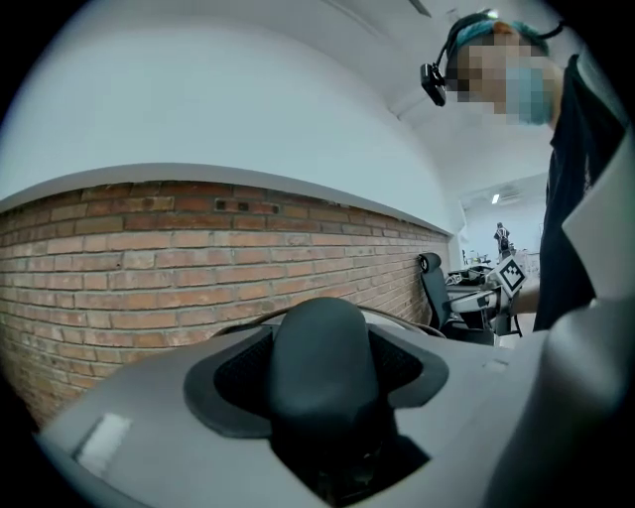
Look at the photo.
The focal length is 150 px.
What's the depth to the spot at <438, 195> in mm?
roughly 1549 mm
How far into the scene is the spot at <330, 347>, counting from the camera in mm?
roughly 90 mm
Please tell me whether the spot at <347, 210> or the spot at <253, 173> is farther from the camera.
the spot at <347, 210>
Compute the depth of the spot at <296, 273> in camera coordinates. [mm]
roughly 557 mm
